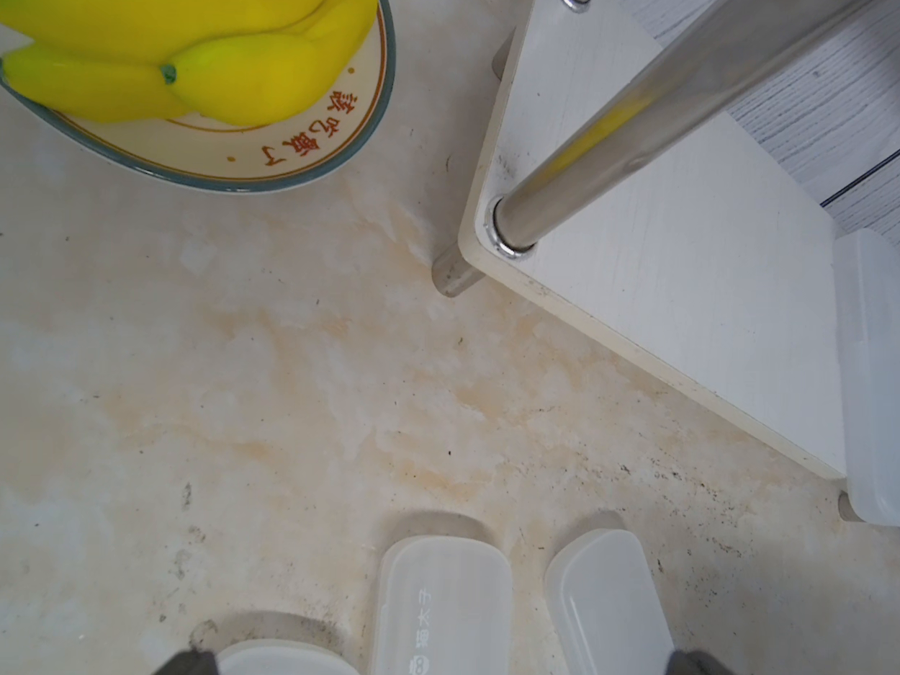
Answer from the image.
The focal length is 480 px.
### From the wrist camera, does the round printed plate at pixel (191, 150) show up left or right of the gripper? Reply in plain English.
Left!

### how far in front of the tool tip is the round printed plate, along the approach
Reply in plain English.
17.8 cm ahead.

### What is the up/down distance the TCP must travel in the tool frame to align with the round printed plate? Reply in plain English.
Offset is 8.0 cm up.

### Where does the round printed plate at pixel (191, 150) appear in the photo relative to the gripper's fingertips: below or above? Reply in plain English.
In the photo, the round printed plate at pixel (191, 150) is above the gripper's fingertips.

